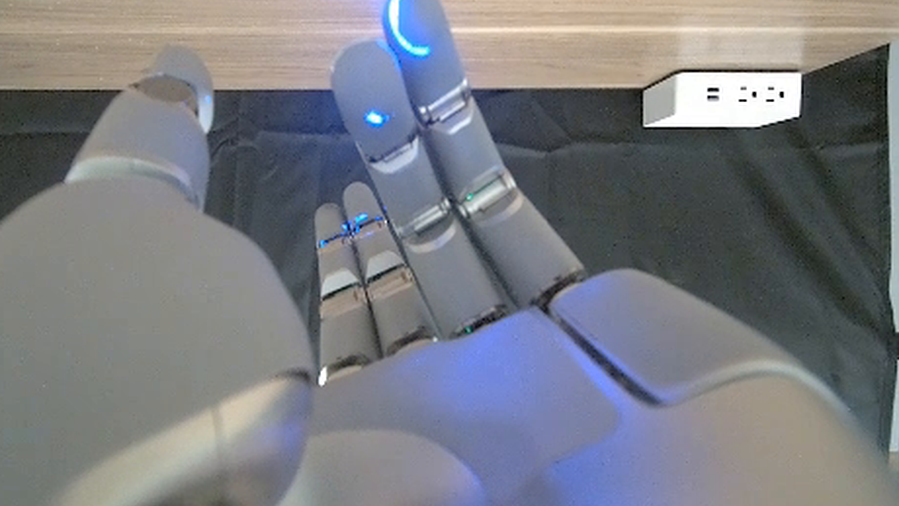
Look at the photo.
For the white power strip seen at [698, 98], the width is 5.8 centimeters.
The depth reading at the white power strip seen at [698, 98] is 47.8 centimeters.
